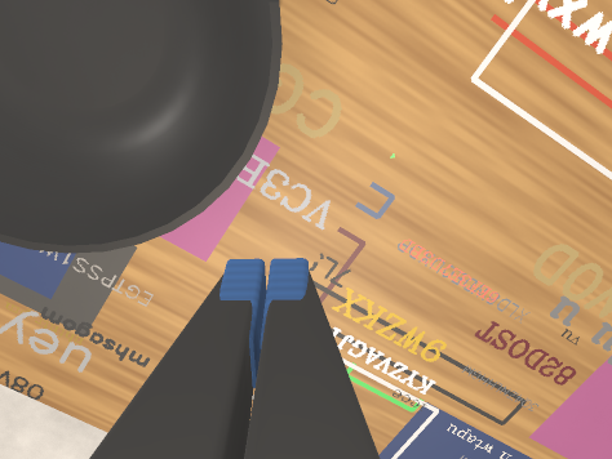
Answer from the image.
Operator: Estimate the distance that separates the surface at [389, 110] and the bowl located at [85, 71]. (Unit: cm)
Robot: 11.1 cm.
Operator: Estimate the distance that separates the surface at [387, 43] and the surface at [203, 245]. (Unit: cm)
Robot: 10.9 cm.
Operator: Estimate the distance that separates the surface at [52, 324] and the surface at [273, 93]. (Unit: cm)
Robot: 15.3 cm.
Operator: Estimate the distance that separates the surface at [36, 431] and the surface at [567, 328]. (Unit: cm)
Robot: 61.5 cm.
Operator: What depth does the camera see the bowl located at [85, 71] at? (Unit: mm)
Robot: 225 mm.
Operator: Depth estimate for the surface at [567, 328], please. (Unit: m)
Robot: 0.273 m.
